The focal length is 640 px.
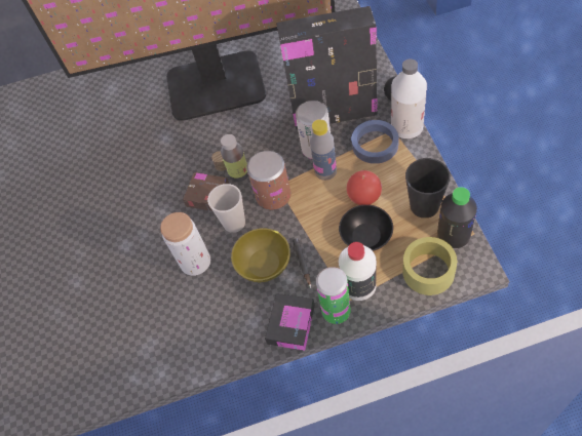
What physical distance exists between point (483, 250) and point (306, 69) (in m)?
0.498

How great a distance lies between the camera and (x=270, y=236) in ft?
4.137

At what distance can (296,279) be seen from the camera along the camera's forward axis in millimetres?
1234

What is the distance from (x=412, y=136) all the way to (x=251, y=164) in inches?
14.36

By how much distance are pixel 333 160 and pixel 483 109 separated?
1.424 meters

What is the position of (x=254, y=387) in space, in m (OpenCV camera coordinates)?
(-0.116, 0.538, 2.043)

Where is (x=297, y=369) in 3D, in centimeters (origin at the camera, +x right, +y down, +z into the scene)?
(2.0, 48.7, 205.4)

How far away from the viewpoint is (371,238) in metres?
1.254

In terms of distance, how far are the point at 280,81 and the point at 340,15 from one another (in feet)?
1.037

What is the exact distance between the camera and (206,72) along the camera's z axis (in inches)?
58.73

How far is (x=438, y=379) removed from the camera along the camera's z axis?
0.711 meters

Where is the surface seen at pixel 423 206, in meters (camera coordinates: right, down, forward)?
(0.255, -0.022, 1.222)

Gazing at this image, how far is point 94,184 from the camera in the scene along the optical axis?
1.415 meters

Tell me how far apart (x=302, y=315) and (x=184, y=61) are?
0.755 m

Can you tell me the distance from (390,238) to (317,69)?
0.368 metres

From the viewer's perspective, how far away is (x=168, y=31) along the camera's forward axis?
1.363 meters

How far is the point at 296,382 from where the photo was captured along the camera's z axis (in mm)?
2034

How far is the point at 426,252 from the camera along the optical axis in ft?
4.005
